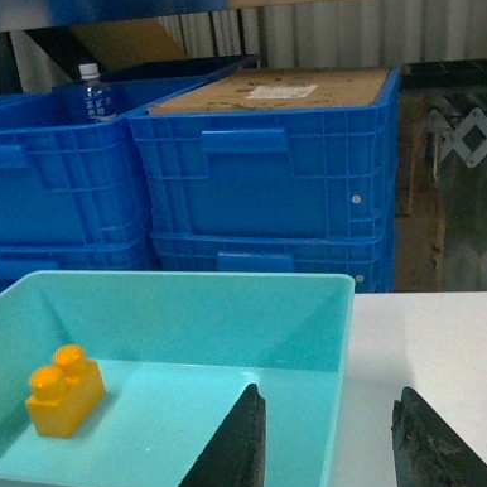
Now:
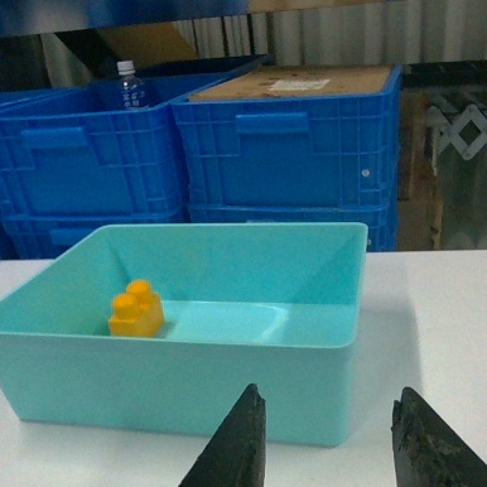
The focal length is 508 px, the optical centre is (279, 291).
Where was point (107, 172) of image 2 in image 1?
[55, 196]
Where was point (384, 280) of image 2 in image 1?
[377, 332]
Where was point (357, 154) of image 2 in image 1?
[346, 178]
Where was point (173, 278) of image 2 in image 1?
[120, 334]
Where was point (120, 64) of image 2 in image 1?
[83, 68]
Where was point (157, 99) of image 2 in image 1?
[125, 106]
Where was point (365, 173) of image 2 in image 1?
[355, 200]
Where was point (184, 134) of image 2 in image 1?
[144, 152]
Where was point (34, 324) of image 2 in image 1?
out of view
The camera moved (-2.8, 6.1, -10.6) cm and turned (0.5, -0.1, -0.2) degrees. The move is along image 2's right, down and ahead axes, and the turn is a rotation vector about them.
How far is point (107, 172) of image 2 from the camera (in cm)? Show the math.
Same point in image 1: (55, 196)
Lens distortion: small
With the camera's turn undone = (55, 196) rotated by (-0.5, 0.1, 0.2) degrees = (57, 200)
Parallax in x = 57 - 107 = -50 px
Pixels from centre = 57 - 279 = -222 px
Depth = (focal length * move right - pixels from centre * move ahead) / parallax = (508 * (-2.8) - (-222) * (-10.6)) / (-50) = (-1422.4 - 2353.2) / (-50) = -3775.6 / (-50) = 75.5 cm
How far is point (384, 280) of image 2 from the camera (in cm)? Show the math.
Same point in image 1: (377, 332)
Lens distortion: small
With the camera's turn undone = (377, 332) rotated by (-0.5, 0.1, 0.2) degrees = (378, 337)
Parallax in y = 337 - 280 = 57 px
Pixels from centre = 337 - 291 = 46 px
Depth = (focal length * move down - pixels from centre * move ahead) / parallax = (508 * 6.1 - 46 * (-10.6)) / 57 = (3098.8 - (-487.6)) / 57 = 3586.4 / 57 = 62.9 cm
